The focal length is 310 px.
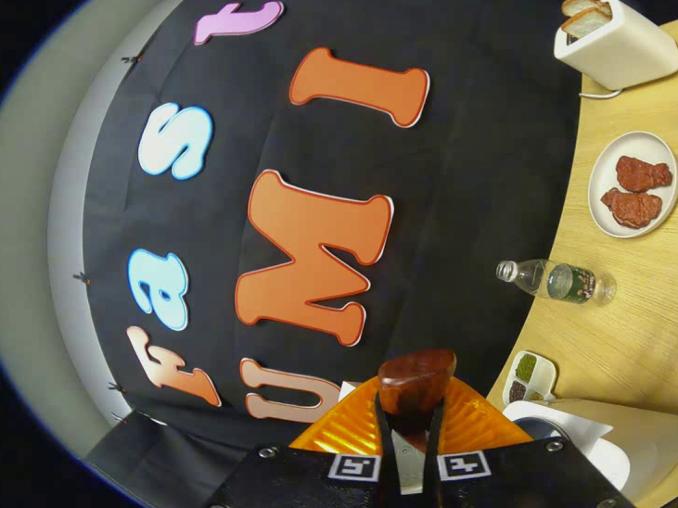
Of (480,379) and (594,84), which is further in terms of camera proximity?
(480,379)

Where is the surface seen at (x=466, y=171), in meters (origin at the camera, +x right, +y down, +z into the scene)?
(0.260, -0.199, 0.558)

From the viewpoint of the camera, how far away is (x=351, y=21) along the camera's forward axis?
18.87 inches

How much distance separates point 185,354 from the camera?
30.17 inches

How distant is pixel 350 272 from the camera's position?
2.076ft

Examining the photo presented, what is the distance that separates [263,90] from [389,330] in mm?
686

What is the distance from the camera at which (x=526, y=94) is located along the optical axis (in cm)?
47.5

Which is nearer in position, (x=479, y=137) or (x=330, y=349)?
(x=479, y=137)

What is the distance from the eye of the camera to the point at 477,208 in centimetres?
57.8

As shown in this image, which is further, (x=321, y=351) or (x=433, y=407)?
(x=321, y=351)

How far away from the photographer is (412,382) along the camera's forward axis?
89 mm

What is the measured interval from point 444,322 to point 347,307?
0.234 meters

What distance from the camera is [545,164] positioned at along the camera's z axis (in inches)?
20.61

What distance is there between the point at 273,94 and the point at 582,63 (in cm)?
62.3

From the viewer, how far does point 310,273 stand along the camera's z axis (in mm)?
639

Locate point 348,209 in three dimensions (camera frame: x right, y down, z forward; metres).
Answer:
(0.018, -0.102, 0.604)

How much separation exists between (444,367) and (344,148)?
22.17 inches

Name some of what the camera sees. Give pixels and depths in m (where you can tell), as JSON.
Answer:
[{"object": "spoon", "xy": [415, 381], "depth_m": 0.089}, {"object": "toaster", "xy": [620, 47]}, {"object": "small two-part dish", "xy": [529, 374], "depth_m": 0.502}, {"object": "cooker", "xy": [616, 448]}]
